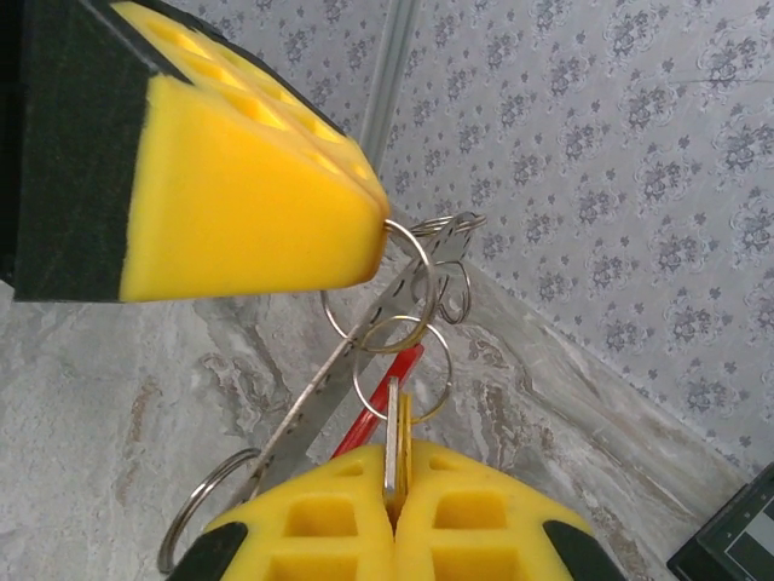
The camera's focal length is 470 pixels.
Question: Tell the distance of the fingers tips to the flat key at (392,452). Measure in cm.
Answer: 1.7 cm.

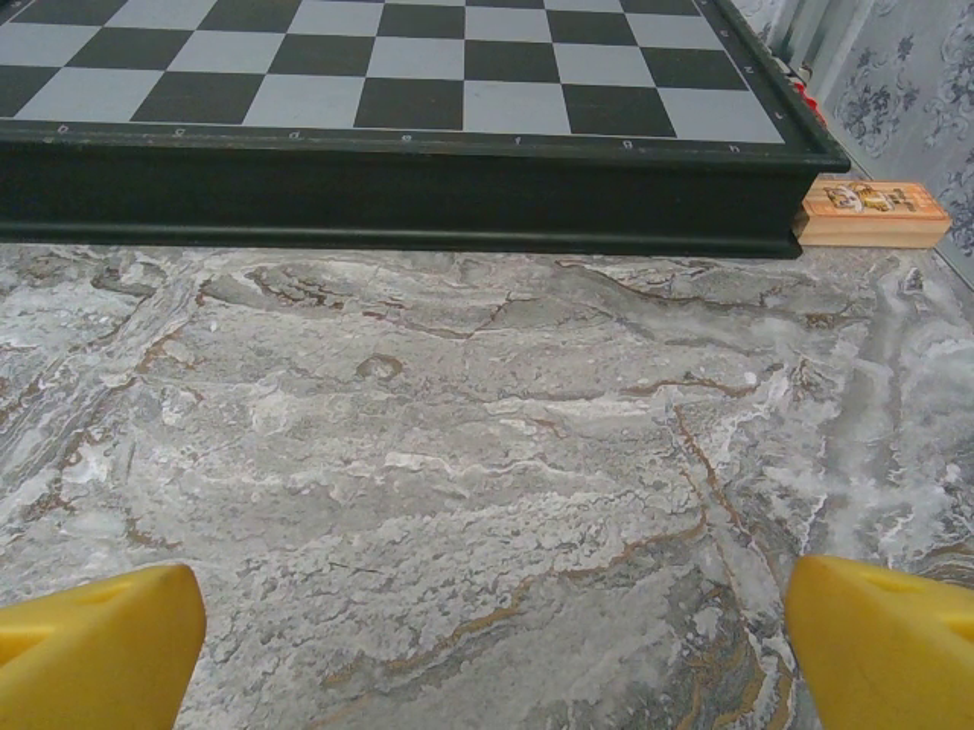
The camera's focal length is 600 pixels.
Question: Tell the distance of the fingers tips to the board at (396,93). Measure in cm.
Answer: 20.2 cm.

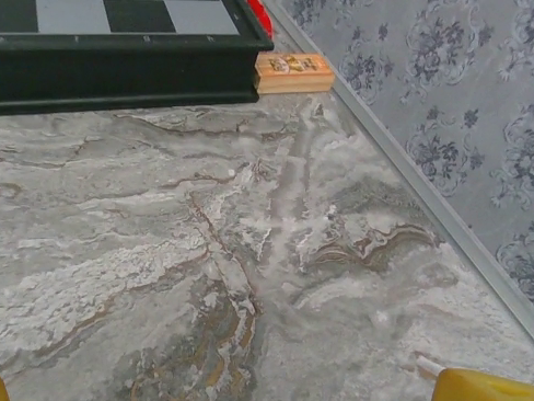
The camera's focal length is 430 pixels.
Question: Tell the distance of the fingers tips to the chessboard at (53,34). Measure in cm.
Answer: 22.8 cm.

